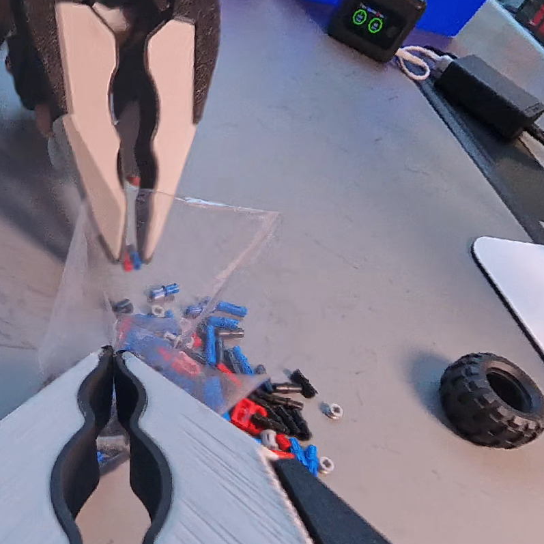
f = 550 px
nearer item, point x=21, y=424 vs point x=123, y=280	point x=21, y=424
further back: point x=121, y=44 or point x=246, y=233	point x=246, y=233
which nearer point x=469, y=149 vs point x=255, y=495	point x=255, y=495
distance from camera to point x=37, y=287	0.25 m
point x=246, y=233 → point x=123, y=280 length	0.11 m
